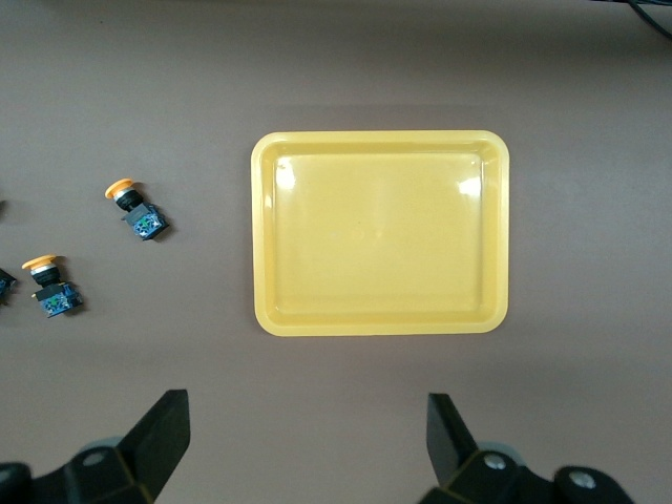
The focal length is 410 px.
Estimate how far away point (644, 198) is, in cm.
55.5
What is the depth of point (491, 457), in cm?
10.5
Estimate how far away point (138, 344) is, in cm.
56.2
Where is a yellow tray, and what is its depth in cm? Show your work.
Position in the image: (377, 139)
Edge pixels: (252, 234), (508, 232)
Size in the image = sqrt((508 - 252)^2 + (234 - 232)^2) = 256 px
Physical size: about 33.5 cm
Distance = focal length * physical size / size in the image = 410 * 33.5 / 256 = 53.7 cm
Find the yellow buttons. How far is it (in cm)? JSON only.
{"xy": [50, 284], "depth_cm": 53.4}
